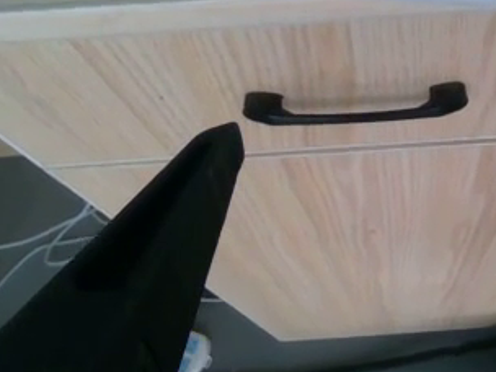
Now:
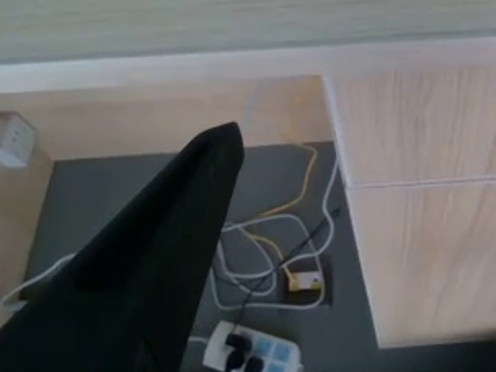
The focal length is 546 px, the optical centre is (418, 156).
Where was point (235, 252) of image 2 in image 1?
hidden
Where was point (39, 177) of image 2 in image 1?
out of view
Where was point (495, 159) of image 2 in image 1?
[161, 138]
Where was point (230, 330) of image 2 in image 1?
hidden
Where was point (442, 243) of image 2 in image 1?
hidden
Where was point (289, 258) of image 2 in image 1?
hidden
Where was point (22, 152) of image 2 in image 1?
out of view
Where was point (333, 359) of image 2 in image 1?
[239, 351]
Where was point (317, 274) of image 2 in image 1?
hidden
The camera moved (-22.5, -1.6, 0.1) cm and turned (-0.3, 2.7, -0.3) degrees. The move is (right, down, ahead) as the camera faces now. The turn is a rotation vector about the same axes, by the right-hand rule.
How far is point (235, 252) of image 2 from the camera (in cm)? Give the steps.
Match in image 1: hidden, so can't triangulate
Depth by eye ≈ 104.8 cm
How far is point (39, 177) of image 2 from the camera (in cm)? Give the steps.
Match in image 1: out of view, so can't triangulate
Depth by eye ≈ 106.6 cm
